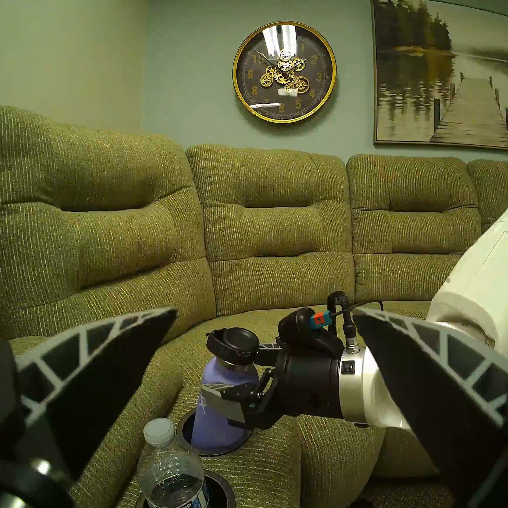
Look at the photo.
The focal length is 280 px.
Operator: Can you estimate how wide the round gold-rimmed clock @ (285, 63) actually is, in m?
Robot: Probably around 0.598 m.
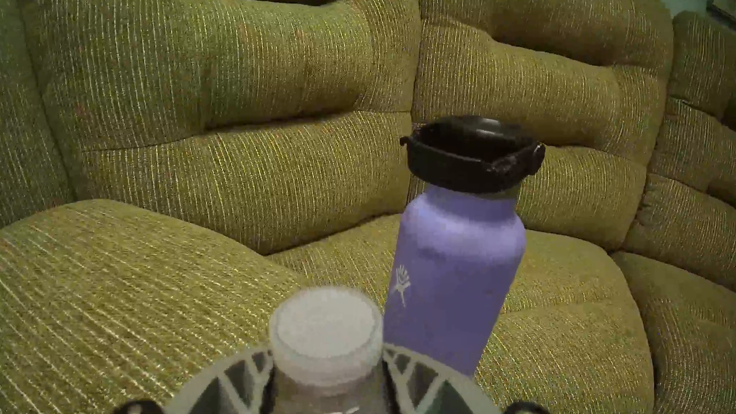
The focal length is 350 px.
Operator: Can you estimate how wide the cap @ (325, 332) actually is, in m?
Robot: Probably around 0.032 m.
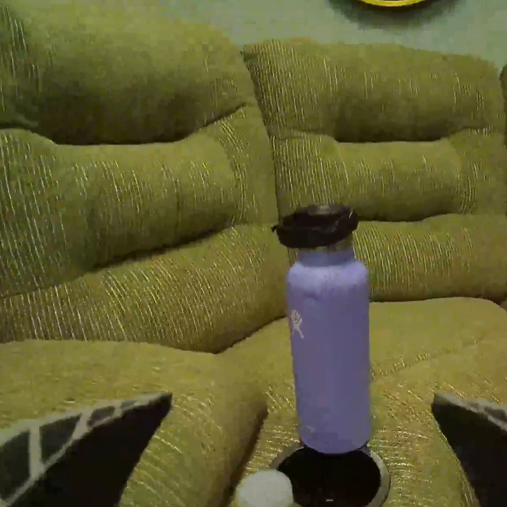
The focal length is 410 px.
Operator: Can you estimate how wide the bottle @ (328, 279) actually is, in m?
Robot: Probably around 0.070 m.
